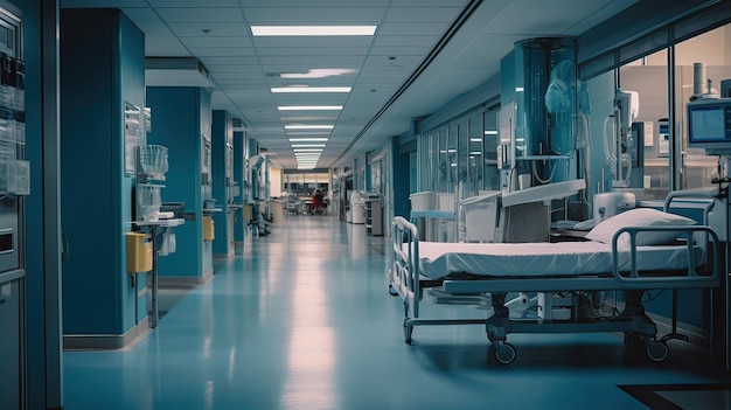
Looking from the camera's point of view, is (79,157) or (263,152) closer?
(79,157)

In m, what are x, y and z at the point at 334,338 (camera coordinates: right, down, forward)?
(-0.25, 1.09, 5.78)

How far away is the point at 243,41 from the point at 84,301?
3095mm

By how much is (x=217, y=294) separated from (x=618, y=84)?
16.3 ft

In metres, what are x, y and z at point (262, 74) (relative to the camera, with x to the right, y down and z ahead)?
(-1.33, -1.69, 9.14)

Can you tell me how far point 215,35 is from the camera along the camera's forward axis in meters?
6.94

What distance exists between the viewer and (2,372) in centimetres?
325

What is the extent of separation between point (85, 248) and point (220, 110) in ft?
23.1

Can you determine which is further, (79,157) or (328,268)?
(328,268)

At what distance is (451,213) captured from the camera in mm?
9969

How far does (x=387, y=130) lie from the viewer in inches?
671

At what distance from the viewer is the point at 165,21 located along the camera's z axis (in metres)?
6.32

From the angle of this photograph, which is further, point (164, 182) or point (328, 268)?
point (328, 268)

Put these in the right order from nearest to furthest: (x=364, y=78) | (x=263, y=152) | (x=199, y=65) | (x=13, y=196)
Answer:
(x=13, y=196) → (x=199, y=65) → (x=364, y=78) → (x=263, y=152)

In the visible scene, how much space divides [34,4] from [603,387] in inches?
152

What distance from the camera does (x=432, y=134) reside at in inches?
580

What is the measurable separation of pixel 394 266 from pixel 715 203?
7.78ft

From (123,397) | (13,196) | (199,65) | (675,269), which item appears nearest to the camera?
(13,196)

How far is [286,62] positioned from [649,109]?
4.16 meters

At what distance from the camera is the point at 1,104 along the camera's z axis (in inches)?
126

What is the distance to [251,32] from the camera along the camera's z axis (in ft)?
22.5

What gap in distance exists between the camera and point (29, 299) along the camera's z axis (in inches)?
139

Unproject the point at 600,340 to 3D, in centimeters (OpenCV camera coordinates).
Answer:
(193, 111, 582)
